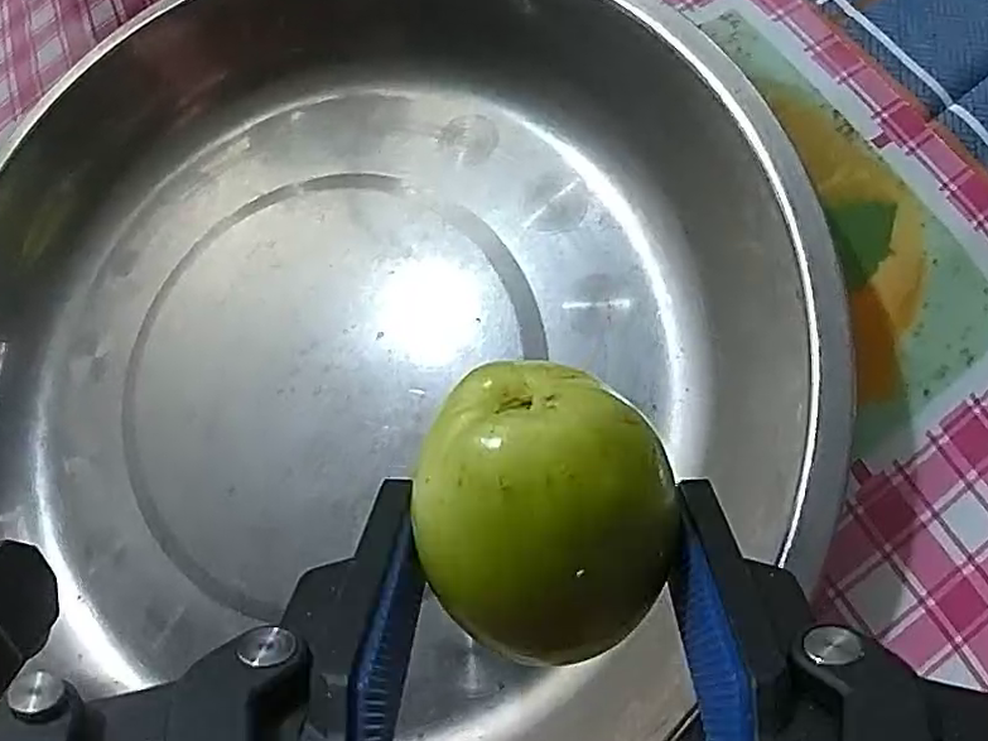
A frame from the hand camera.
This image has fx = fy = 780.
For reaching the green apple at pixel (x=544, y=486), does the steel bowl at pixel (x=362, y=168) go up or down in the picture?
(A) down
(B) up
A
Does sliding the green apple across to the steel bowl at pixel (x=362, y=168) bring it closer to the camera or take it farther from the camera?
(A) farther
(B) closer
A
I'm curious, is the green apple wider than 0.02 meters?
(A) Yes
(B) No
A
